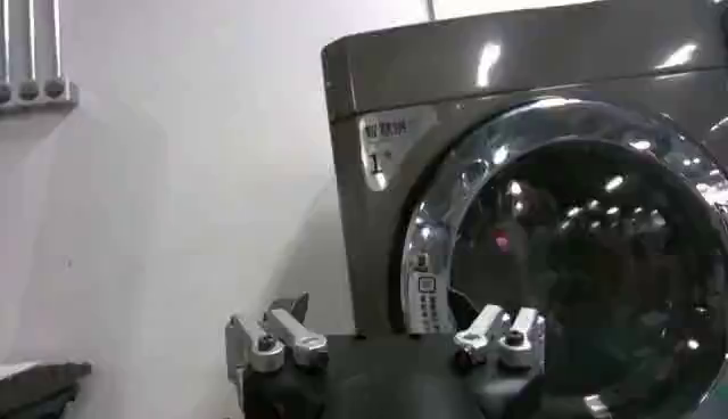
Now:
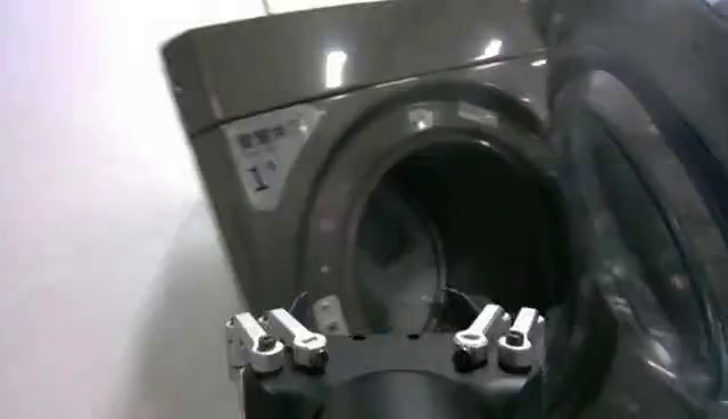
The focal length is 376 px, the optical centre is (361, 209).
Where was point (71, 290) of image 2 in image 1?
[239, 226]
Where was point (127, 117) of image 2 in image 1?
[298, 95]
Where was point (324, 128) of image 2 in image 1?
[440, 127]
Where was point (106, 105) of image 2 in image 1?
[284, 83]
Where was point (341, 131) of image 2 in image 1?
[456, 132]
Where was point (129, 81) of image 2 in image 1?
[303, 64]
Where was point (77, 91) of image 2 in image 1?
[267, 71]
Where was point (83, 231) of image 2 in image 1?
[253, 182]
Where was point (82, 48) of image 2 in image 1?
[275, 36]
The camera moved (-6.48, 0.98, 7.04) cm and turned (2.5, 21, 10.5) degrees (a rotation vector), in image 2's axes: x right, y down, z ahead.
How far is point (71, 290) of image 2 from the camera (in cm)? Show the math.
In image 1: (239, 226)
Lens distortion: small
With the camera's turn undone = (239, 226) rotated by (-2.5, -21, -10.5) degrees = (65, 290)
Parallax in x = 65 - 71 = -6 px, too small to triangulate
Depth by eye: about 101.1 cm
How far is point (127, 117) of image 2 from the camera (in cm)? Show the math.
In image 1: (298, 95)
Lens distortion: small
With the camera's turn undone = (298, 95) rotated by (-2.5, -21, -10.5) degrees = (119, 126)
Parallax in y = 126 - 117 = 9 px, too small to triangulate
Depth by eye: about 112.7 cm
